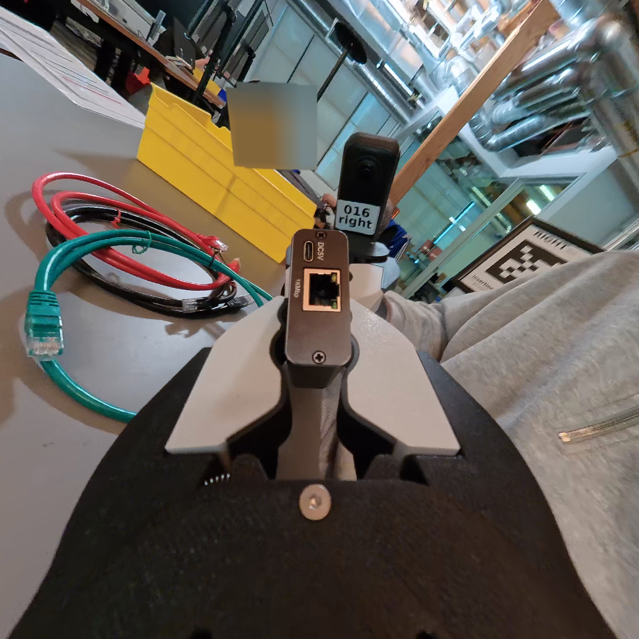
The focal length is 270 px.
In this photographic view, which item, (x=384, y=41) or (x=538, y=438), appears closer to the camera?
(x=538, y=438)

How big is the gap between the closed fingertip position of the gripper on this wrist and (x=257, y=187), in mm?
347

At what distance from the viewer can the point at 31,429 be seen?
0.121 m

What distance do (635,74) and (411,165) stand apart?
55.84 inches

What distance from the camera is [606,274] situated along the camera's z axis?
0.943 ft

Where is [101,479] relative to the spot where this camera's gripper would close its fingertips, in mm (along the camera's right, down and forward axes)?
(-45, 44, -87)

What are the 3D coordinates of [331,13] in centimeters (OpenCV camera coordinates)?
(20.7, -506.5, 444.3)

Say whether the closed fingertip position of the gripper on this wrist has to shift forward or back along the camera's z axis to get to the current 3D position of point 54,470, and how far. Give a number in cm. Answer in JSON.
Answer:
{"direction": "back", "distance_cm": 2.7}

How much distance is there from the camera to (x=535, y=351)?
0.274 m

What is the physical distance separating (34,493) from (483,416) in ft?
0.553

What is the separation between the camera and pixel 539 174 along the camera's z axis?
3.053 metres

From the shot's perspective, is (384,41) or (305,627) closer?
(305,627)

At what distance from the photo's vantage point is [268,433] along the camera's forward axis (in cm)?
7.0

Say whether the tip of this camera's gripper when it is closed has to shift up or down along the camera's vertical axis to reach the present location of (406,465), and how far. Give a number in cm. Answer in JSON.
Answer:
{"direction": "down", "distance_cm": 4.4}

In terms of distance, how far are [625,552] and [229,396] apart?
0.874 ft

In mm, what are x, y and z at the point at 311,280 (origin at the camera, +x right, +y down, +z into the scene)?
(-3, -15, 103)

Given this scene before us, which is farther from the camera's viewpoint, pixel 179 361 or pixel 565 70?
pixel 565 70

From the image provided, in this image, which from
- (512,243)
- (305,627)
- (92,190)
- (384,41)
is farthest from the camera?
(384,41)

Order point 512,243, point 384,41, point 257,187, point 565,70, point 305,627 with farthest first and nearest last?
1. point 384,41
2. point 565,70
3. point 512,243
4. point 257,187
5. point 305,627

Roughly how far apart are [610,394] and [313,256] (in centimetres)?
26.9

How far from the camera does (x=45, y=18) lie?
1.809 metres

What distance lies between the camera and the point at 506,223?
13.420ft

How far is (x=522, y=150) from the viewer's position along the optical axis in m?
3.532

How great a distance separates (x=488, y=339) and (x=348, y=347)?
0.966ft

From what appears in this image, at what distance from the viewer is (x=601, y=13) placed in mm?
1755

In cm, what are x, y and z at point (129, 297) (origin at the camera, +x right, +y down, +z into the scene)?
(-14.4, -1.7, 20.4)

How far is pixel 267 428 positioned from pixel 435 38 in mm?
5263
